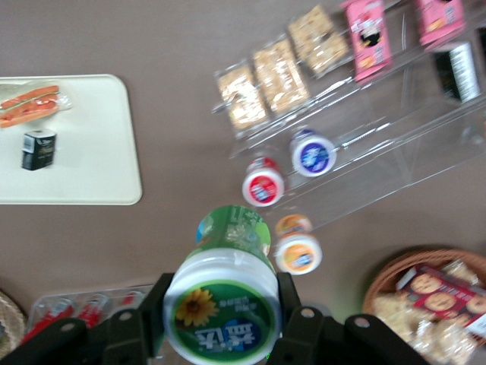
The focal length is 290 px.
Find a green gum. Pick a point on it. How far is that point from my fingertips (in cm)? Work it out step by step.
Where the fingertips would meet: at (228, 283), depth ≈ 15.5 cm
Green gum: at (223, 303), depth ≈ 12.3 cm
Forward = object depth − fingertip depth = 12.3 − 15.5 = -3.2 cm
Right of the fingertips ≈ 0.0 cm
Down from the fingertips ≈ -0.3 cm
Total distance = √(forward² + right² + down²) = √((-3.2)² + 0.0² + (-0.3)²) = 3.2 cm
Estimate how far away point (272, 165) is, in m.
0.461
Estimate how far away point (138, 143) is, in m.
0.593
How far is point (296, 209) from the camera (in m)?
0.599
